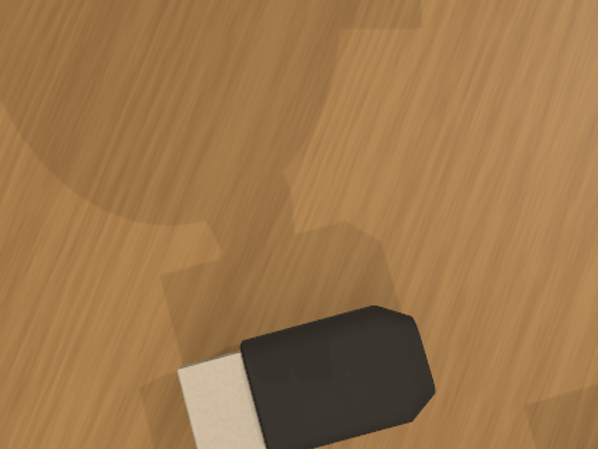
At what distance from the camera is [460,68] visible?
18.1cm

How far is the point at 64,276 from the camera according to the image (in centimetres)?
17.2

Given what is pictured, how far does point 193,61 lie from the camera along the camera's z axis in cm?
17.8

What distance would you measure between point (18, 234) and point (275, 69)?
2.61 inches

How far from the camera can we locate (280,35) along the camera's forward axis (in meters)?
0.179

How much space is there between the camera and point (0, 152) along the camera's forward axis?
0.173m

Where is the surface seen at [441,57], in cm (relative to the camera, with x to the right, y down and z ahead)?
(3.1, -3.7, 18.1)

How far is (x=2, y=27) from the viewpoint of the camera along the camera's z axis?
0.577ft

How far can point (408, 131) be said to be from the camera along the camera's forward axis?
0.179 metres

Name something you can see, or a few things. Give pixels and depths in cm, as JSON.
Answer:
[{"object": "plug", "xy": [307, 386], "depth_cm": 15.5}]

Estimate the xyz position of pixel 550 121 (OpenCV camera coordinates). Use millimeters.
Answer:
(54, -22, 181)

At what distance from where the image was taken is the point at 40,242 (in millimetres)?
172
